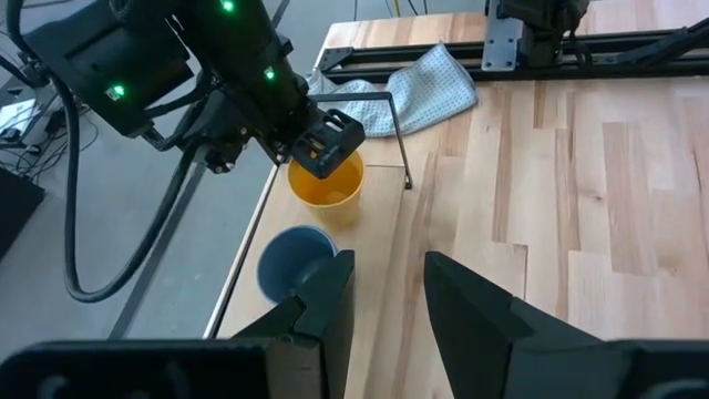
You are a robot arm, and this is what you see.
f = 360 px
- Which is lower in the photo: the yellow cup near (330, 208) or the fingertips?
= the fingertips
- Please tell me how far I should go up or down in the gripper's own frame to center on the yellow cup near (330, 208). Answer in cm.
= 8.9 down
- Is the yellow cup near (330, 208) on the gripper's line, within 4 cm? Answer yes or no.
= no
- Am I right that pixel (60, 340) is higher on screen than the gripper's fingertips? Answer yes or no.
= no
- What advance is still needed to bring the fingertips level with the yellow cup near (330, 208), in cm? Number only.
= 28.2
